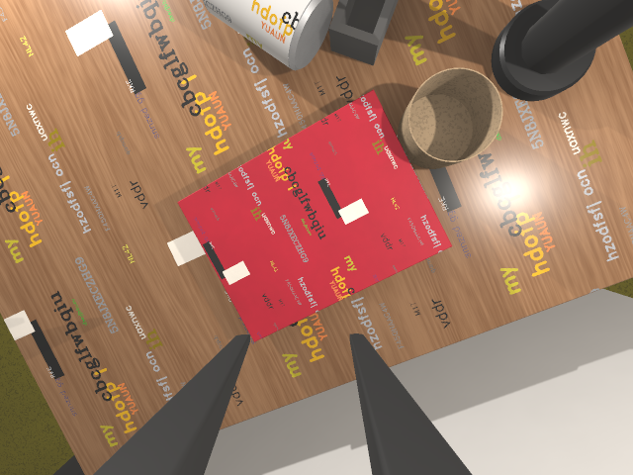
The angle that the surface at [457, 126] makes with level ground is 0 deg.
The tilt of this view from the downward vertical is 8 deg.
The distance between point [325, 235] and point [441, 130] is 0.169 metres.
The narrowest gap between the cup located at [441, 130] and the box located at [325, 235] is 0.006 metres.
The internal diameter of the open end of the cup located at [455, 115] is 0.079 metres.
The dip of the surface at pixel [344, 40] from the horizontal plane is 90 deg.
